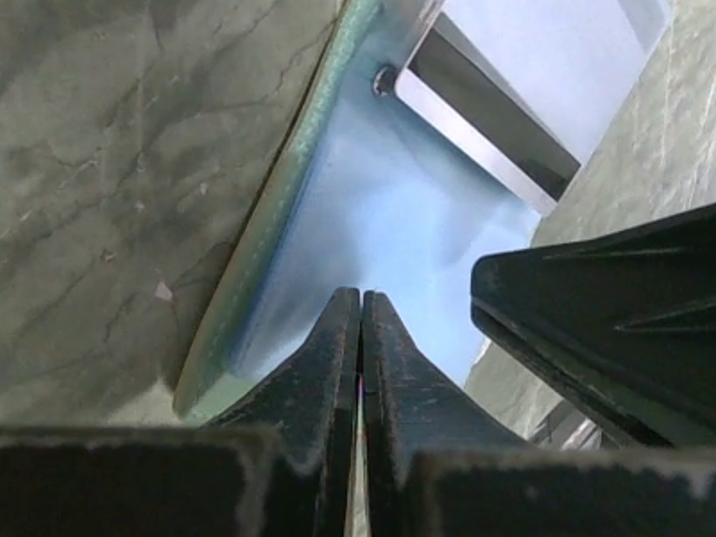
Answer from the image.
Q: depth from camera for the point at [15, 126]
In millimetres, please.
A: 102 millimetres.
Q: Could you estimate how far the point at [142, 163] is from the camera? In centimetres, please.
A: 11.9 centimetres.
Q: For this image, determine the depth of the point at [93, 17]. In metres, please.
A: 0.103 metres.
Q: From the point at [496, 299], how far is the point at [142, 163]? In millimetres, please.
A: 84 millimetres.
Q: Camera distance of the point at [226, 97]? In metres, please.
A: 0.125 metres.
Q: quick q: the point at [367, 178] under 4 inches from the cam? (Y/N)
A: N.
